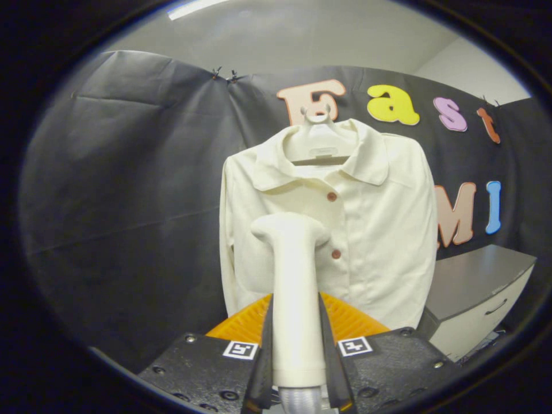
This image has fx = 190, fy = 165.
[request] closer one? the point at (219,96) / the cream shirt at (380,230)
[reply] cream shirt at (380,230)
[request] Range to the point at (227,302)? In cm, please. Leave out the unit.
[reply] 35
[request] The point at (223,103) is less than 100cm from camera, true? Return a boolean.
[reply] True
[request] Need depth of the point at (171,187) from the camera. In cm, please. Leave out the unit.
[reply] 46
